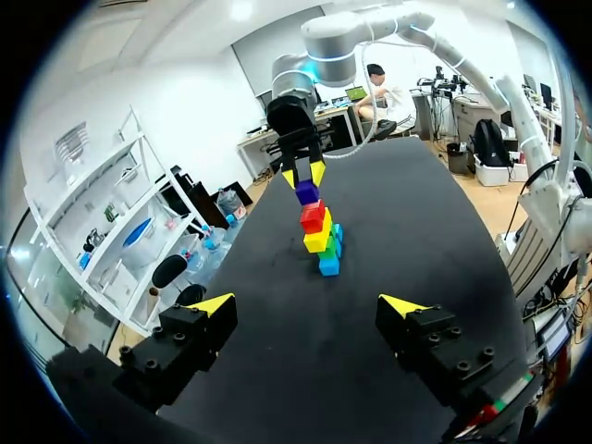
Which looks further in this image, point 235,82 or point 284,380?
point 235,82

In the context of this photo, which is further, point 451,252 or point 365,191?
point 365,191

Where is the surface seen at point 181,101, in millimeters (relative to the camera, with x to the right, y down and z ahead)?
(-1627, -1648, 1786)

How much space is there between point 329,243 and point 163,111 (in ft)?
8.47

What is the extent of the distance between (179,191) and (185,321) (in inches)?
68.04

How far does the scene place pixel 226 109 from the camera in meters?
2.48

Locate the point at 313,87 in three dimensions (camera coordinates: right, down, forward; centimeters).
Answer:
(1.8, -31.0, 35.5)

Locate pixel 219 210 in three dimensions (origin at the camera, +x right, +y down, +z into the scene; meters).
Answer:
(-1.001, -0.185, 2.125)

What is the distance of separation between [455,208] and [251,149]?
10.726ft

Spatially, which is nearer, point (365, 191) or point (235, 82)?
point (365, 191)

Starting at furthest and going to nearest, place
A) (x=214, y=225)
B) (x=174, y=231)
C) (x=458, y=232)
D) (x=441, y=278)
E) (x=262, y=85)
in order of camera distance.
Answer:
(x=262, y=85), (x=214, y=225), (x=174, y=231), (x=458, y=232), (x=441, y=278)

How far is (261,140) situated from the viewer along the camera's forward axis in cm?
327.7

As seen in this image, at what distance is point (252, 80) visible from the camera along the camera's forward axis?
109.80 inches

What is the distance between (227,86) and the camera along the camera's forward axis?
95.07 inches

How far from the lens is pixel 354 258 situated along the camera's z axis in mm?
377

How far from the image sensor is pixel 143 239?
3.409 ft

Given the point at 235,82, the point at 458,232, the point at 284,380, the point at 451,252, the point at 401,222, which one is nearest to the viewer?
the point at 284,380

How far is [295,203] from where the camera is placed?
24.71 inches

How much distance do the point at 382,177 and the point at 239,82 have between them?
3.46m

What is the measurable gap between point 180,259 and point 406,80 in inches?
129.95

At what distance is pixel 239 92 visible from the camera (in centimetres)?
266.0

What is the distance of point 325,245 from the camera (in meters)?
0.34

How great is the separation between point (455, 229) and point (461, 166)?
184.1 centimetres
